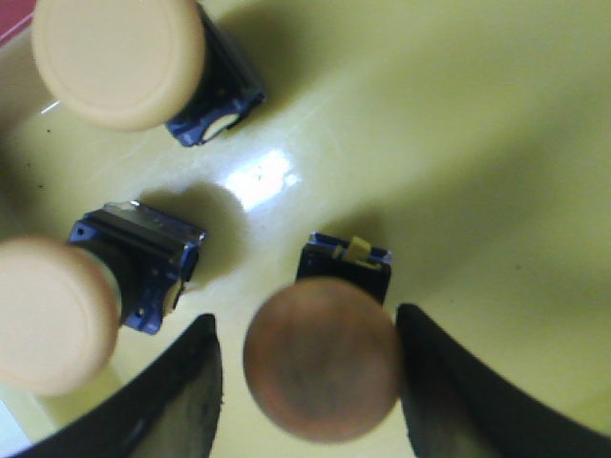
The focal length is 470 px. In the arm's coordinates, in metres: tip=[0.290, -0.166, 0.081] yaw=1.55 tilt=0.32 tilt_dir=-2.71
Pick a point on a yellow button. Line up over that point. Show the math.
Yellow button: pixel (121, 61)
Where the gripper would land: (311, 345)
Offset right in the picture ≈ -0.040 m
Offset up in the picture ≈ 0.070 m
Picture right, in the arm's axes = (cos(yaw), sin(yaw)) = (cos(1.55), sin(1.55)) = (0.021, 1.000)
Picture up, in the arm's axes = (-sin(yaw), cos(yaw)) = (-1.000, 0.021)
Move = offset right · picture right + offset up · picture up = -0.040 · (0.021, 1.000) + 0.070 · (-1.000, 0.021) = (-0.071, -0.039) m
New position = tip + move = (0.290, -0.166) + (-0.071, -0.039) = (0.219, -0.205) m
Distance to move = √((-0.071)² + (-0.039)²) = 0.081 m
Lined up before the move (within 0.02 m)? 0.081 ≥ 0.02, so no
